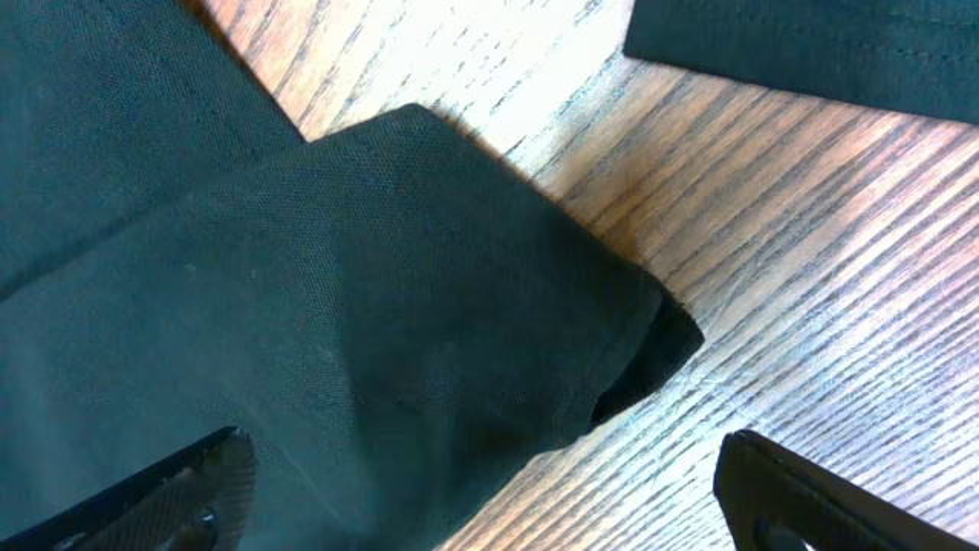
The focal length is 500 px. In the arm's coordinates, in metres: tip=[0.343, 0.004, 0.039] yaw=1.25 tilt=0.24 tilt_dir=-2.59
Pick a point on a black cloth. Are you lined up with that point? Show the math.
Black cloth: pixel (881, 54)
Spot straight below the gripper: (515, 358)
Error right in the image: about 0.075 m
Error up in the image: about 0.076 m
Image right, in the arm's axes = (cos(yaw), sin(yaw)) = (cos(1.25), sin(1.25)) = (0.315, 0.949)
Image up, in the arm's axes = (-sin(yaw), cos(yaw)) = (-0.949, 0.315)
Move = error right * image right + error up * image up = 0.075 * (0.315, 0.949) + 0.076 * (-0.949, 0.315) = (-0.048, 0.095) m
Goal = tip + move = (0.343, 0.004) + (-0.048, 0.095) = (0.295, 0.099) m
Distance to move = sqrt((-0.048)^2 + 0.095^2) = 0.106 m
Lined up (within 0.02 m)? 0.106 >= 0.02, so no
